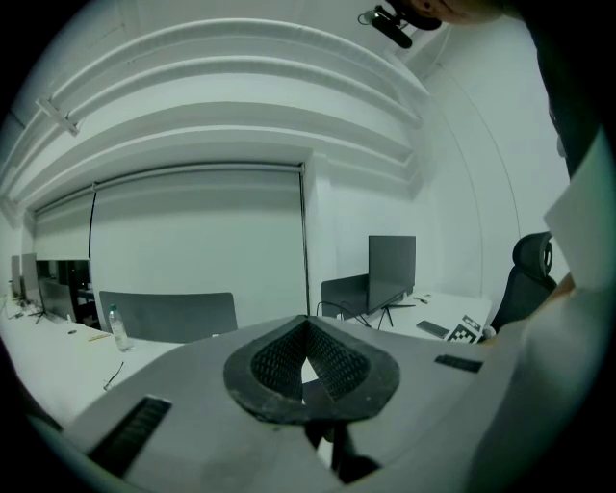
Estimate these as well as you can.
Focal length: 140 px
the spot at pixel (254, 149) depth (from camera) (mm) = 759
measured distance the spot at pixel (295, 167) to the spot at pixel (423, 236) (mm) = 1244
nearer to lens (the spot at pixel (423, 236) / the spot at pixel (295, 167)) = spot at pixel (295, 167)
